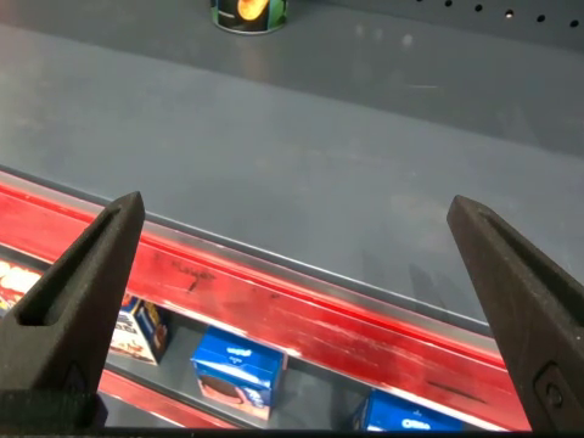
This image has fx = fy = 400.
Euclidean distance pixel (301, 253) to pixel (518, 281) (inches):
4.1
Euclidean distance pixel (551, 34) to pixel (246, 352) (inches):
16.3
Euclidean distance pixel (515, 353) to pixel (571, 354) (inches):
0.8
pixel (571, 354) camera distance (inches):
3.0
